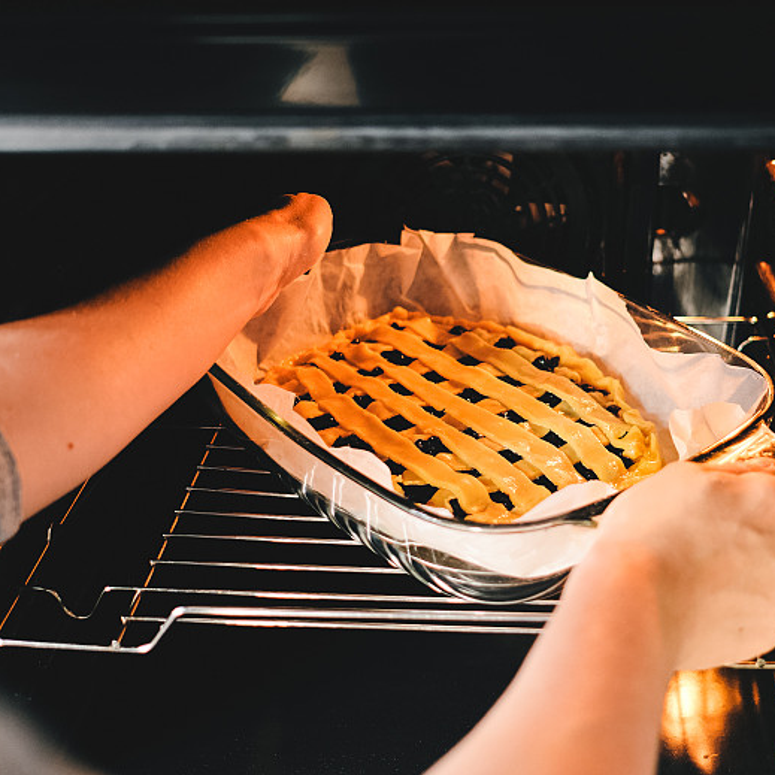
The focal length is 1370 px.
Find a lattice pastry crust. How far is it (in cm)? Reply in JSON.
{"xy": [469, 412], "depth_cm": 73.9}
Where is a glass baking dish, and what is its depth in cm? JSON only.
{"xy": [474, 545], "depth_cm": 59.8}
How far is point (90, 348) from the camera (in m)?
0.556
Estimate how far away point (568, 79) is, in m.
0.472
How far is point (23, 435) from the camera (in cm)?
52.3
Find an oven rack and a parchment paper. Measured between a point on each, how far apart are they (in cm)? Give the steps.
Oven rack: pixel (296, 572), depth ≈ 75.7 cm
Parchment paper: pixel (496, 297), depth ≈ 80.3 cm
Offset in the image plane ≈ 19.2 cm
Depth offset = 80.3 − 75.7 = 4.6 cm
Straight-line distance = √(offset in the image plane² + depth offset²) = √(19.2² + 4.6²) = 19.7 cm
